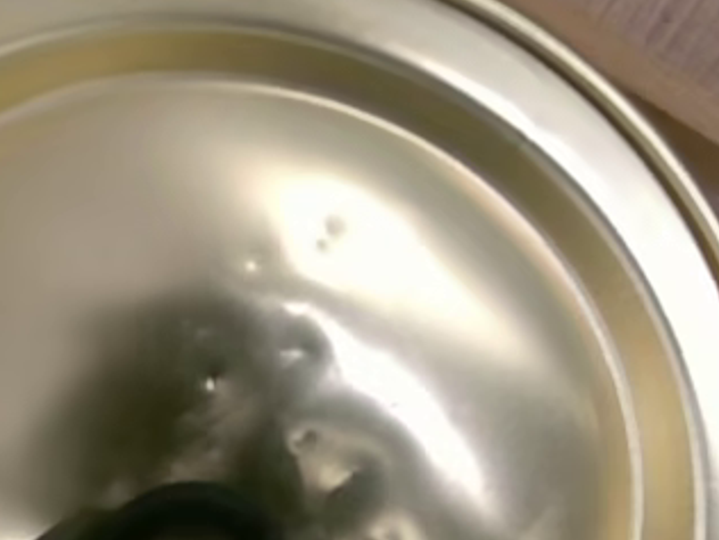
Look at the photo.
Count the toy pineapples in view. None.
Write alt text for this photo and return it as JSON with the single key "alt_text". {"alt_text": "Close-up of a shiny, round metal object with a raised rim, small dents and blurry reflections on its surface."}
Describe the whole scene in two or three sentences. A shiny, round, silver-coloured metal object fills most of the view, with a stepped rim curving along the top and right. Its polished surface has small dents, bright glare and a dark, blurry reflection towards the bottom. A brownish surface shows in the top right corner.
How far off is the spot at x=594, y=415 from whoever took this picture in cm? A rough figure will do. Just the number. 14
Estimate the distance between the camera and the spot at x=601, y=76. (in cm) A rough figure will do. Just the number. 12
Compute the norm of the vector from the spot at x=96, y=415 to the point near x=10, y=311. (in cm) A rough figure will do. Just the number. 2
